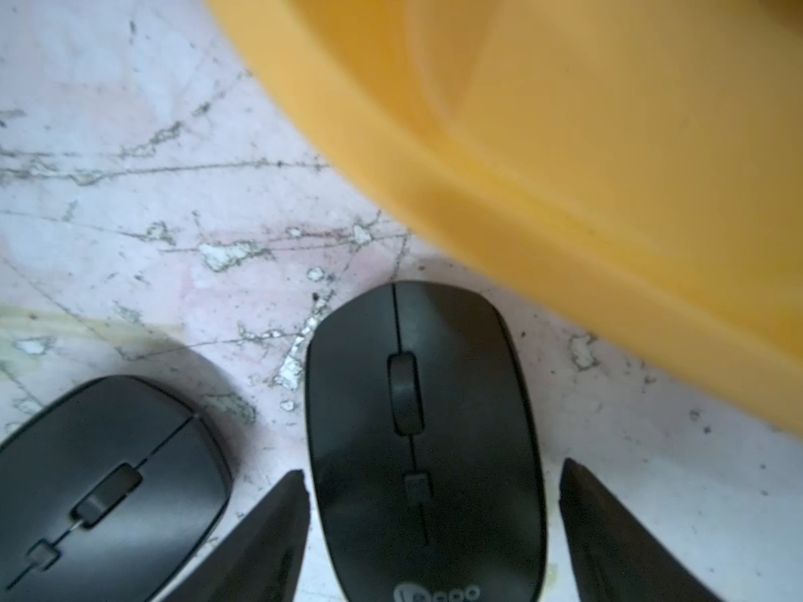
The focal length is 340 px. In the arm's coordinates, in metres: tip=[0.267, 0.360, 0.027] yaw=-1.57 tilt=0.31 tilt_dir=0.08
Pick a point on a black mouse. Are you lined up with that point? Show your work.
Black mouse: at (414, 406)
Spot straight below the gripper: (434, 490)
Error right in the image ≈ -0.005 m
Error up in the image ≈ 0.027 m
Image right, in the arm's axes = (cos(yaw), sin(yaw)) = (cos(-1.57), sin(-1.57)) = (0.001, -1.000)
Image up, in the arm's axes = (-sin(yaw), cos(yaw)) = (1.000, 0.001)
Move = error right · image right + error up · image up = -0.005 · (0.001, -1.000) + 0.027 · (1.000, 0.001) = (0.027, 0.005) m
Target = tip + move = (0.267, 0.360) + (0.027, 0.005) = (0.294, 0.365) m
Length of the move = √(0.027² + 0.005²) = 0.027 m
Lined up (within 0.02 m)? 0.027 ≥ 0.02, so no
